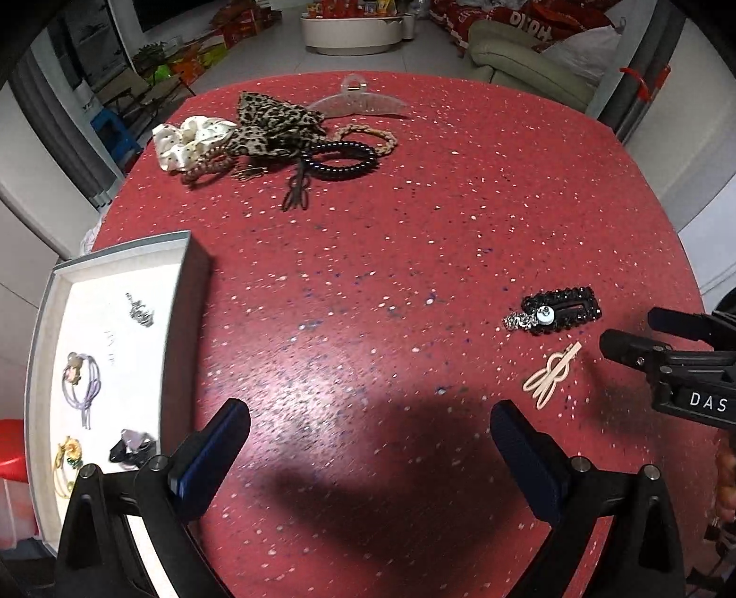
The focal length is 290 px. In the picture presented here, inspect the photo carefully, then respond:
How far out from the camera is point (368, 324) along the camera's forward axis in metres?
0.177

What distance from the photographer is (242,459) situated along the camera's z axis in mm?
142

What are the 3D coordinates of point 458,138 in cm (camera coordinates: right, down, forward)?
(9.3, -17.0, 26.2)

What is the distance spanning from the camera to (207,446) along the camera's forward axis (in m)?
0.071

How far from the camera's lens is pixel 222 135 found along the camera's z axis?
23.8cm

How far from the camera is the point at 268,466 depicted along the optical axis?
0.141 m

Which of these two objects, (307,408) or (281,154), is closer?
(307,408)

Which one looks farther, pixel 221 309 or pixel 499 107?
pixel 499 107

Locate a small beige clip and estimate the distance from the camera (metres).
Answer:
(552, 375), 0.161 metres

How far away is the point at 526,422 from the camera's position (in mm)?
83

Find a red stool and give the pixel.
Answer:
(5, 449)

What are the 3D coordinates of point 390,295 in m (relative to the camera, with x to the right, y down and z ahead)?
(0.014, -0.002, 0.186)

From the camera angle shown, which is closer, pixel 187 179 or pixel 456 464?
pixel 456 464

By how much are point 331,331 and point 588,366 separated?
0.187 m

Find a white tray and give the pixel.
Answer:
(46,325)

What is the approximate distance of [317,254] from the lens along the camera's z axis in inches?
7.81

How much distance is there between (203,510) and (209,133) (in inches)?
12.24

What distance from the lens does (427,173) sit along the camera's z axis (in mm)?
235

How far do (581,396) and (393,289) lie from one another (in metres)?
0.155

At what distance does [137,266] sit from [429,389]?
0.806 feet
